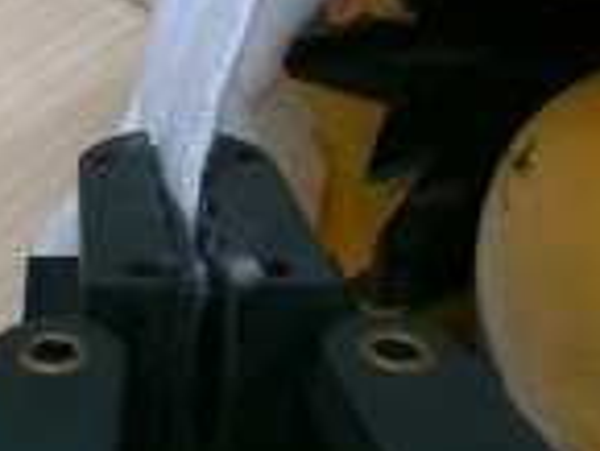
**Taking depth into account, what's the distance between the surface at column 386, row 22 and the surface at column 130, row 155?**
Roughly 53 mm in a straight line.

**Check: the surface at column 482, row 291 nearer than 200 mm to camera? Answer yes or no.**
Yes.

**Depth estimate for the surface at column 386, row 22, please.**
The surface at column 386, row 22 sits about 141 mm away.

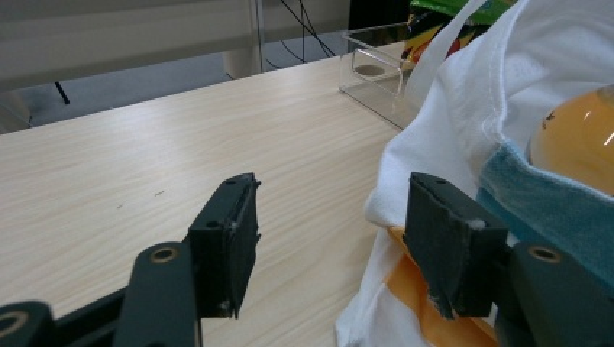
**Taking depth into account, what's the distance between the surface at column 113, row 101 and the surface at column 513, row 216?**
Roughly 2057 mm in a straight line.

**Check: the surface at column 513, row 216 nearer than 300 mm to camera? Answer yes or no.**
Yes.

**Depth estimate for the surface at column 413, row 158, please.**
The surface at column 413, row 158 sits about 172 mm away.

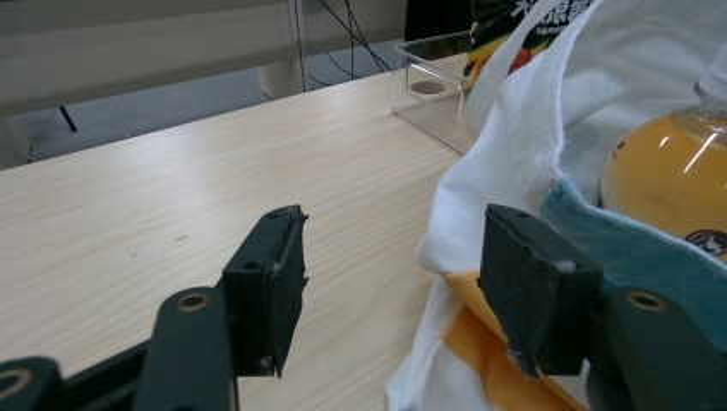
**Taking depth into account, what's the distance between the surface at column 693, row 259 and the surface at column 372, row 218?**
Roughly 225 mm in a straight line.

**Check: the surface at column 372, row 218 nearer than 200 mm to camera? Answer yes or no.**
No.

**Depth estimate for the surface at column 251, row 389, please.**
The surface at column 251, row 389 sits about 195 mm away.

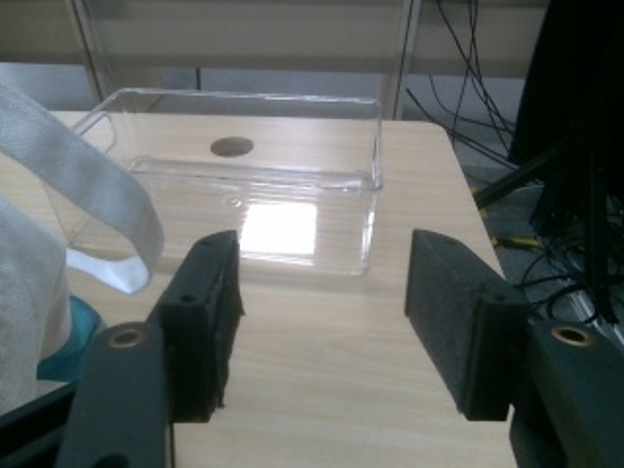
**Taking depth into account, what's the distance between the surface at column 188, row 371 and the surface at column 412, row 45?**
Roughly 1589 mm in a straight line.

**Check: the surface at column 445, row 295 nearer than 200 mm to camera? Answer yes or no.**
Yes.

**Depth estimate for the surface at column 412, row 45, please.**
The surface at column 412, row 45 sits about 1468 mm away.

